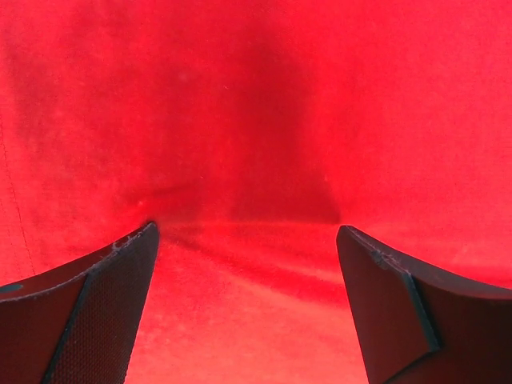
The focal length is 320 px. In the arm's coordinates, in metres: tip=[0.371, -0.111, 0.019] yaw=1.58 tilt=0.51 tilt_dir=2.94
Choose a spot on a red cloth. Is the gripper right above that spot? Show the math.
Red cloth: pixel (253, 126)
Going straight down, the gripper lands at: (248, 226)
Error right in the image ≈ 0.001 m
Error up in the image ≈ 0.049 m
Image right, in the arm's axes = (cos(yaw), sin(yaw)) = (cos(1.58), sin(1.58)) = (-0.009, 1.000)
Image up, in the arm's axes = (-sin(yaw), cos(yaw)) = (-1.000, -0.009)
Move = error right × image right + error up × image up = 0.001 × (-0.009, 1.000) + 0.049 × (-1.000, -0.009) = (-0.049, 0.001) m
New position = tip + move = (0.371, -0.111) + (-0.049, 0.001) = (0.322, -0.110) m
Distance to move = √((-0.049)² + 0.001²) = 0.049 m
Lined up (within 0.02 m)? 0.049 ≥ 0.02, so no
